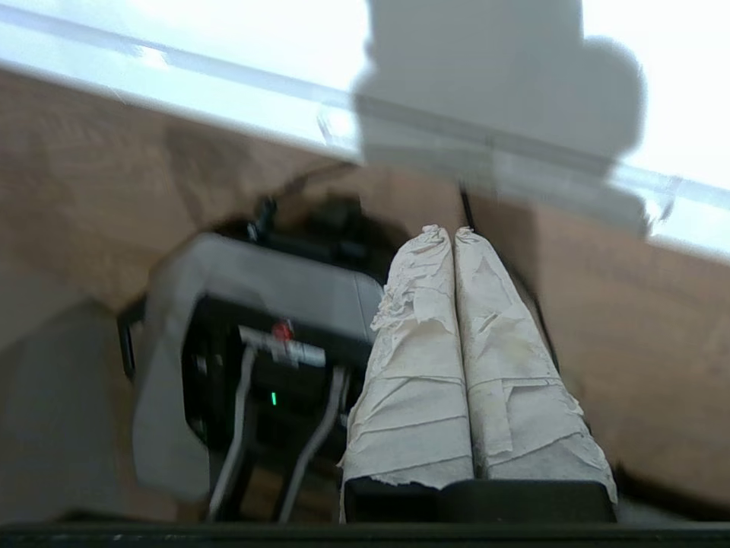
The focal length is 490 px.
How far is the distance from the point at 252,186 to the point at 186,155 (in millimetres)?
132

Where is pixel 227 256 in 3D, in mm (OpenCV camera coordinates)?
(-178, -23, 667)

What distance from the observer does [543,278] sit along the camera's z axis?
2.513 feet

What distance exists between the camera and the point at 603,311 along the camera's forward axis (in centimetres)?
75.5

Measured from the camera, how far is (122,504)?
52.19 inches

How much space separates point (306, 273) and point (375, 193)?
23.8cm

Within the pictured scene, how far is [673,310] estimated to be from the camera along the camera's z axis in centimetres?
71.4

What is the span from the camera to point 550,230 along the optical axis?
72.6 centimetres

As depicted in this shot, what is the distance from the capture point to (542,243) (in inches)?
29.12

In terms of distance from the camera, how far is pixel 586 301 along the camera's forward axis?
2.485 feet

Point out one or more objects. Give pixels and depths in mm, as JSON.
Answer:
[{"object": "wooden floor", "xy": [680, 320], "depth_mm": 718}]

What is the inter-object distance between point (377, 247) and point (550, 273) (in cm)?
27.9

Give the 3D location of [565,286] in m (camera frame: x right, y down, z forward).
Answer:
(0.324, 0.020, 0.759)

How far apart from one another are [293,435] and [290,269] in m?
0.302

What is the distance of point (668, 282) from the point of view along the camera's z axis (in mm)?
698
